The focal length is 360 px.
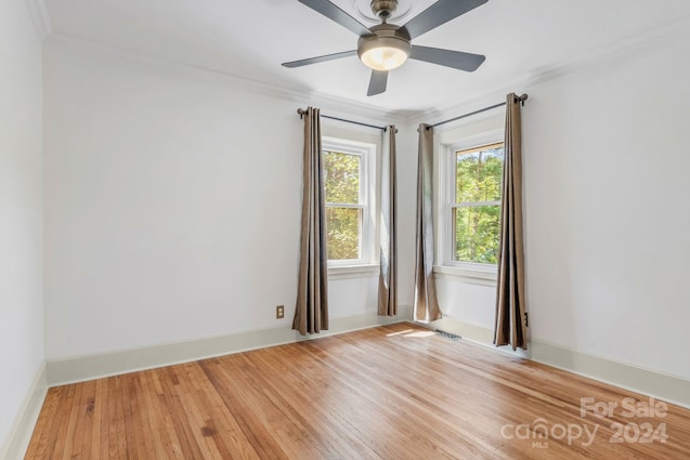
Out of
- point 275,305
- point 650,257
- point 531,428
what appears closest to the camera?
point 531,428

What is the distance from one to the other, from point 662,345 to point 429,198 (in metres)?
2.31

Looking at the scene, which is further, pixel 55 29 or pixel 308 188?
pixel 308 188

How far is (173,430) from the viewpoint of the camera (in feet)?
6.67

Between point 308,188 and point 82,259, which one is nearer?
point 82,259

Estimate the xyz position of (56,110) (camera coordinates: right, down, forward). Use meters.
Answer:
(-2.06, -0.85, 2.59)

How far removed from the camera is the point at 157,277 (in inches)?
116

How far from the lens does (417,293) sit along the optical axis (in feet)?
13.2

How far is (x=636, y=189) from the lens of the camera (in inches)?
100

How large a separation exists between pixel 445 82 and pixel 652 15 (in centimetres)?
146

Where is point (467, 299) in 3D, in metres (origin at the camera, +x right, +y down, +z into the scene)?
(1.26, 0.71, 3.73)

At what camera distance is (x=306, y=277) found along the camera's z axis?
3493 mm

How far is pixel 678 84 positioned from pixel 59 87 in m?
4.23

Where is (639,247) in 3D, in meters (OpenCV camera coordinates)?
(2.06, 0.12, 2.53)

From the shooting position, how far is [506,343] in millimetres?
3131

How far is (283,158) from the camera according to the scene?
3.57m

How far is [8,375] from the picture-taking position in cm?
173

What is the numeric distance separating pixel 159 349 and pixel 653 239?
3.75m

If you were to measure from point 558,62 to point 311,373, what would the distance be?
10.2 ft

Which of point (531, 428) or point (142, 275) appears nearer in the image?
point (531, 428)

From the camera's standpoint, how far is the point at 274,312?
3.53 m

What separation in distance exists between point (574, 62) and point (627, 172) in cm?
95

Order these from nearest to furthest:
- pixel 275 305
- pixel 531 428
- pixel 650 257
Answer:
pixel 531 428 < pixel 650 257 < pixel 275 305
